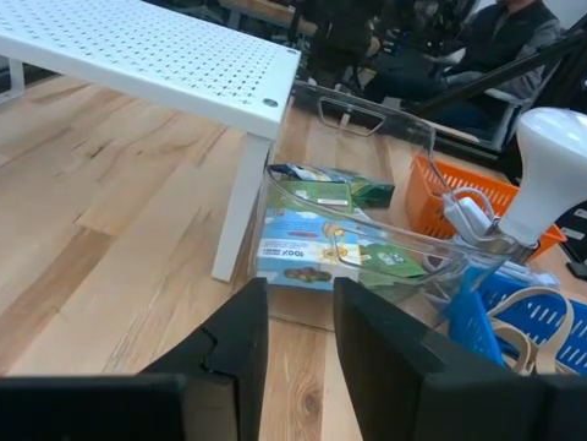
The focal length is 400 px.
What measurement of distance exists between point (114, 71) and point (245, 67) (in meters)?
0.109

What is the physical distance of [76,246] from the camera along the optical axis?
288 mm

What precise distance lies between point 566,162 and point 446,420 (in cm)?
28.6

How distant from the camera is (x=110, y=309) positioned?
25.5cm

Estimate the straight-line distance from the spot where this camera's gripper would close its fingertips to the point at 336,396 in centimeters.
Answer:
17.5

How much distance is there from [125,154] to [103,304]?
0.204m

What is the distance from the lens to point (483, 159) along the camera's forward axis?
2.441 feet

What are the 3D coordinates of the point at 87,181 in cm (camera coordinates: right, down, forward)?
(-19.1, -3.6, 35.5)

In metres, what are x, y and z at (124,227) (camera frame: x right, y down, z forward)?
(-0.141, 0.006, 0.321)

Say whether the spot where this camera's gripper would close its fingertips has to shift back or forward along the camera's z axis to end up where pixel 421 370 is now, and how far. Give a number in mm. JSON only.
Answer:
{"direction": "back", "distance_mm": 49}

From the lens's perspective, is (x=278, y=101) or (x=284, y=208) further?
(x=284, y=208)

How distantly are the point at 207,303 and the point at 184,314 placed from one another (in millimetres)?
20

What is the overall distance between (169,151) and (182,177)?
0.053 meters

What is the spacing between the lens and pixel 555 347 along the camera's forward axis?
1.029 ft

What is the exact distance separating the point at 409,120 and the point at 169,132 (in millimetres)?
435

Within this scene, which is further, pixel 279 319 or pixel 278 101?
pixel 279 319

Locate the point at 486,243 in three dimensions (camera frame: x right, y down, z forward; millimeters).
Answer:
(167, 20, 354)

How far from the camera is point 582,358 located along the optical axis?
1.112ft

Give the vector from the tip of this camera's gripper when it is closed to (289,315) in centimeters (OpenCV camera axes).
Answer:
(-0.7, 5.1, 18.8)

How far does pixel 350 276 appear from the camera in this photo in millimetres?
283

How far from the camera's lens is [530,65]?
64.5cm

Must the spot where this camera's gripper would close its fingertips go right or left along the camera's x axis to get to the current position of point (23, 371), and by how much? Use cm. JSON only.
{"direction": "left", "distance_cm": 15.1}

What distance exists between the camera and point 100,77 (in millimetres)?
217

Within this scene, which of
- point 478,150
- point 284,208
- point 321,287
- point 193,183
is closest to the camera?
point 321,287

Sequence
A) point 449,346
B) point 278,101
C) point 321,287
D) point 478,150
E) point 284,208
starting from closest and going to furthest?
point 449,346, point 278,101, point 321,287, point 284,208, point 478,150

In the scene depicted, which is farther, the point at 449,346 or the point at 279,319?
the point at 279,319

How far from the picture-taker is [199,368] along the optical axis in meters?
0.059
